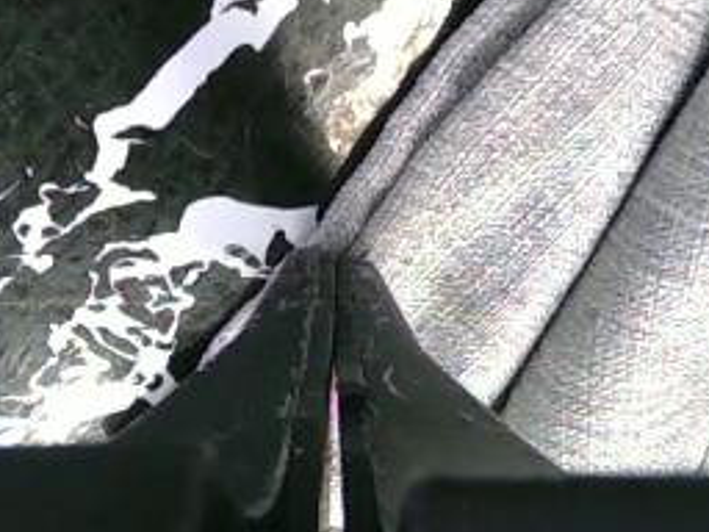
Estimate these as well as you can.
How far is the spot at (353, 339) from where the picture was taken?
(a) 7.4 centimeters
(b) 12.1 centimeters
(b)
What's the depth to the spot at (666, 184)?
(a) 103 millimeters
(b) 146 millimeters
(b)
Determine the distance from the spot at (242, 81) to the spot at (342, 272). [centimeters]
3.1 centimeters
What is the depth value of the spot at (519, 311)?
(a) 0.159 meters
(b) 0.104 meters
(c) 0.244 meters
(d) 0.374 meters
(a)
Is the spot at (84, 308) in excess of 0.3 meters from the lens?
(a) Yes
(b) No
(b)
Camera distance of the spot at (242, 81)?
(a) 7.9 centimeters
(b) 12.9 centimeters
(b)
